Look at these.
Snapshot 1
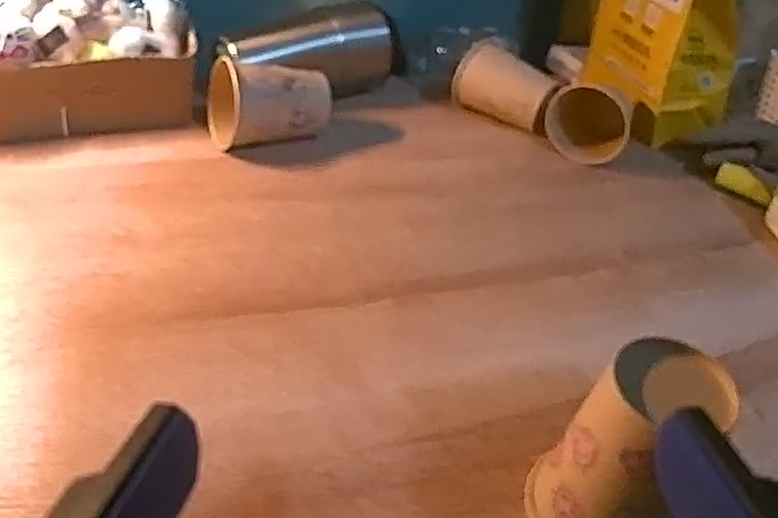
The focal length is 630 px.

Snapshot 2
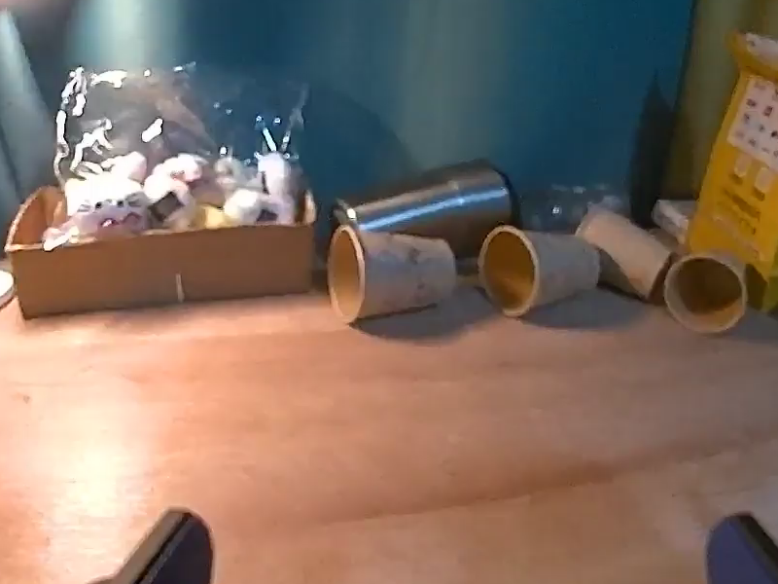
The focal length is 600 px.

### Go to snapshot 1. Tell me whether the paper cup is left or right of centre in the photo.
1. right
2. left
2

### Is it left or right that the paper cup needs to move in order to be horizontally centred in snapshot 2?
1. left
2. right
1

